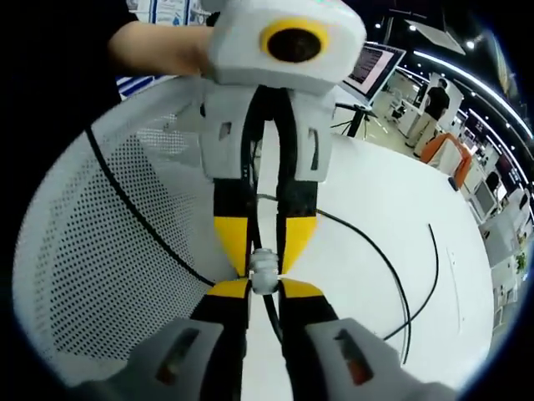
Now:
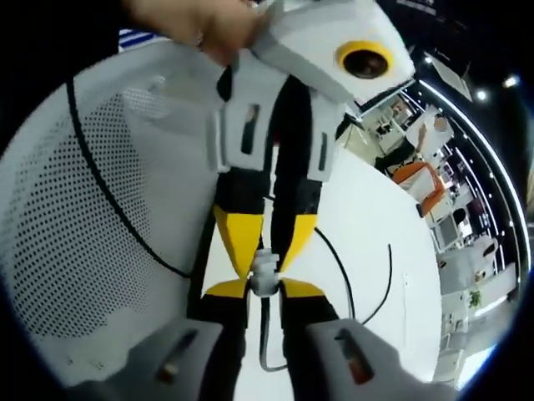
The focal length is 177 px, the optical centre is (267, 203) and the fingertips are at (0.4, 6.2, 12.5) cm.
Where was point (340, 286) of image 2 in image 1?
[388, 278]
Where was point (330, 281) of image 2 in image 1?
[376, 275]
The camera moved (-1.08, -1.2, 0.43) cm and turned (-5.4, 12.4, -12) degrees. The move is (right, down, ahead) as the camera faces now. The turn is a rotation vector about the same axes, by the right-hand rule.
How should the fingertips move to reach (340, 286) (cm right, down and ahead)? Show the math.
Match in image 1: (388, 278)
Lens distortion: too large to triangulate
Depth by eye ≈ 30.1 cm
Right of the camera ≈ 14.5 cm
Down from the camera ≈ 16.4 cm
From the fingertips = (right, down, depth) - fingertips = (14.5, 16.4, 30.1) - (0.4, 6.2, 12.5) = (14.1, 10.2, 17.6) cm
Between the fingers? no
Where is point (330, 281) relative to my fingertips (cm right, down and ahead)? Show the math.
Match in image 1: (376, 275)
Lens distortion: too large to triangulate
Depth by eye ≈ 29.8 cm
Right of the camera ≈ 12.0 cm
Down from the camera ≈ 14.9 cm
From the fingertips = (right, down, depth) - fingertips = (12.0, 14.9, 29.8) - (0.4, 6.2, 12.5) = (11.6, 8.7, 17.3) cm
Between the fingers? no
